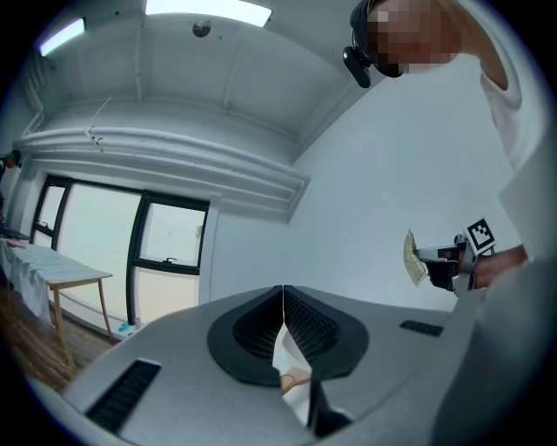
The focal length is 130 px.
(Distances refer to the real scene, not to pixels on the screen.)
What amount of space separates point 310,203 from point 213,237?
1.109 meters

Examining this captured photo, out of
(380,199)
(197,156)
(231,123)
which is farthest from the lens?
(231,123)

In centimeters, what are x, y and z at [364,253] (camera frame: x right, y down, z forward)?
(57.1, 21.1, 79.7)

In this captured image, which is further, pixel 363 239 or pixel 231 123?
pixel 231 123

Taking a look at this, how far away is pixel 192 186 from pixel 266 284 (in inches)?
56.18

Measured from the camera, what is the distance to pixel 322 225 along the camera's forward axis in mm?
1210

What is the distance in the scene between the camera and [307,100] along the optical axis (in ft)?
5.124

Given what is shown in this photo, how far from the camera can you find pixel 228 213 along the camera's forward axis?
1454 millimetres

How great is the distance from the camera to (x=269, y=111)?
1.737 metres

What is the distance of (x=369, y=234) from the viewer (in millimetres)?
785

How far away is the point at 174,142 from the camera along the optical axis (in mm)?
857

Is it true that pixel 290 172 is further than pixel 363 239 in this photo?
Yes

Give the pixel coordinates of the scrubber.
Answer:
[414,258]

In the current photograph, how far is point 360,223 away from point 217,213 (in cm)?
137.9

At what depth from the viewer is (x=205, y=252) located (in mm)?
1230

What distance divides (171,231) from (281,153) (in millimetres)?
1874

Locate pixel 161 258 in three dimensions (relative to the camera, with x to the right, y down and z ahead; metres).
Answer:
(-1.410, 0.430, 1.221)

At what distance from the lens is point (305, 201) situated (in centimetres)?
152.6
